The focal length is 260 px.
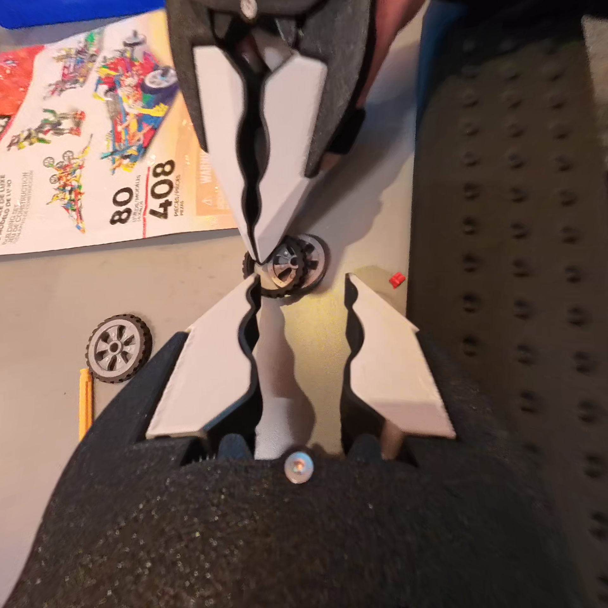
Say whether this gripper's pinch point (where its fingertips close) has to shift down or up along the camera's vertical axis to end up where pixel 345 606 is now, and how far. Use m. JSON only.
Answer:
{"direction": "down", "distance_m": 0.058}

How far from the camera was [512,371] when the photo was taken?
4.74 inches

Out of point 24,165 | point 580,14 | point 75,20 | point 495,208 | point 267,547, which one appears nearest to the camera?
point 267,547

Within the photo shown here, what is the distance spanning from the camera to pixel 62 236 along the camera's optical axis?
202 millimetres

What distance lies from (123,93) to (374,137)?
0.749 ft

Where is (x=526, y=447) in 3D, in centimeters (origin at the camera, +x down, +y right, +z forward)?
(6.3, 9.8, 11.2)

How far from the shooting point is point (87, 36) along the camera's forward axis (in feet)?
0.832

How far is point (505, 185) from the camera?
0.143 m

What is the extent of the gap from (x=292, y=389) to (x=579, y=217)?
0.179 m

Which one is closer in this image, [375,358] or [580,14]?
[375,358]

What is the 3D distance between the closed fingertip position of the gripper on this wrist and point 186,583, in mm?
128

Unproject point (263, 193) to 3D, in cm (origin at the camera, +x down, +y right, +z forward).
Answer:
(-5.8, -2.1, 13.4)

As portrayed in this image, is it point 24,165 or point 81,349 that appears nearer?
point 81,349

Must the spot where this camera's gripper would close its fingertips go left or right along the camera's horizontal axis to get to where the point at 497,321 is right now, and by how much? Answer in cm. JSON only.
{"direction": "right", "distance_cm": 9.6}

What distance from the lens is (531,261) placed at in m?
0.131

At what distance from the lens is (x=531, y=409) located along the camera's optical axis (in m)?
0.115

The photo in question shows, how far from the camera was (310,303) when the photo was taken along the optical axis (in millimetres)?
164

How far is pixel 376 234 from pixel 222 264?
107 millimetres

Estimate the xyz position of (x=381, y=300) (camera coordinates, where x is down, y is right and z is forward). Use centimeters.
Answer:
(-0.1, 3.3, 11.0)

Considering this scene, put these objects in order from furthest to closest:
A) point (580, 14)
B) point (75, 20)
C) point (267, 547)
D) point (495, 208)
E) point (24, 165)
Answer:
point (75, 20) → point (24, 165) → point (580, 14) → point (495, 208) → point (267, 547)

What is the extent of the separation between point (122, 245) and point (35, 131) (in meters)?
0.157

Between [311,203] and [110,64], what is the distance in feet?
0.819

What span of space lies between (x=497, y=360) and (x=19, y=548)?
29.5 centimetres

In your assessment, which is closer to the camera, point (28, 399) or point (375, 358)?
point (375, 358)

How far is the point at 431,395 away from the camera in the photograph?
70 mm

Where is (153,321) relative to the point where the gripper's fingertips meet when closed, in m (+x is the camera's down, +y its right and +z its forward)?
(0.028, -0.105, 0.026)

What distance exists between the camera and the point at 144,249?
19.4 centimetres
